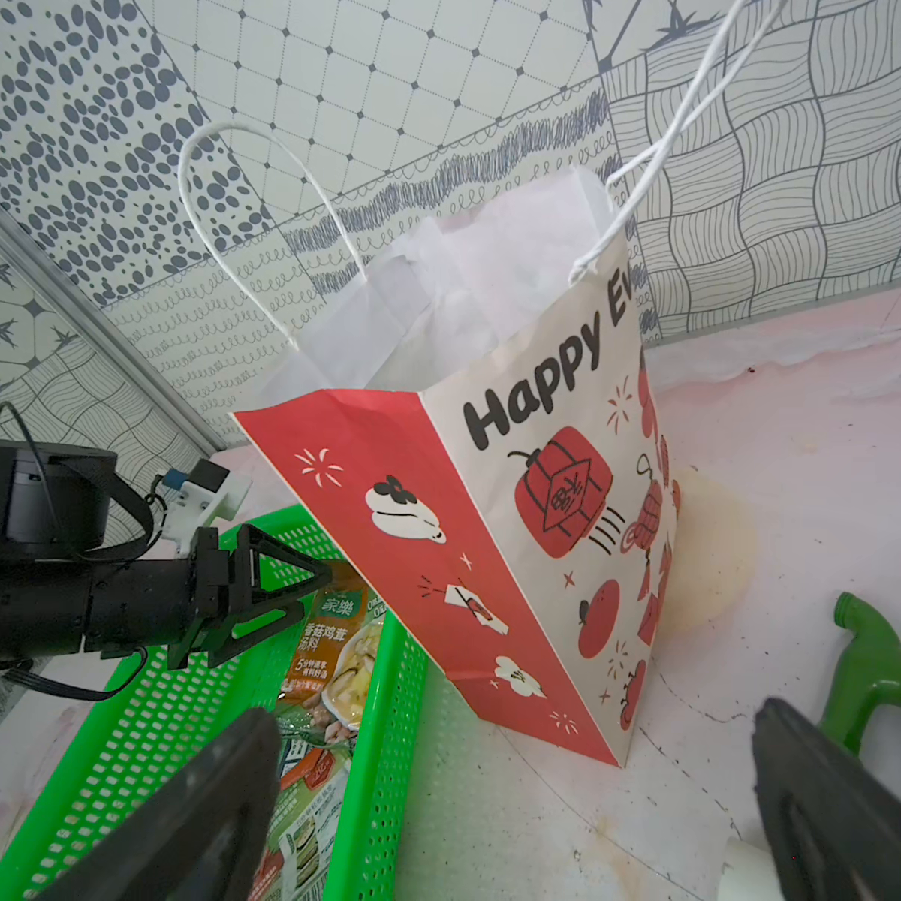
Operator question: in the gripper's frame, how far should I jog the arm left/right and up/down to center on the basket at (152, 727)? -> Move the gripper 276 millimeters to the left and 268 millimeters down.
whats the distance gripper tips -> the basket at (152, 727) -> 429 millimeters from the fingertips.
